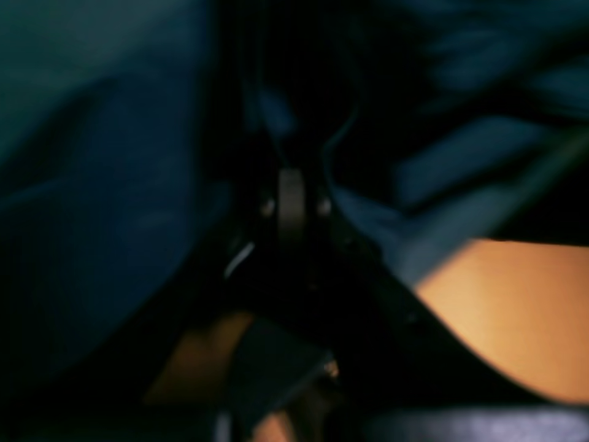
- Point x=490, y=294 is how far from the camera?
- approx. 171 millimeters
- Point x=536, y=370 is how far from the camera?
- approx. 180 millimeters
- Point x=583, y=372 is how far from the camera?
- approx. 186 millimeters
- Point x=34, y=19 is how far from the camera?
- approx. 127 millimeters
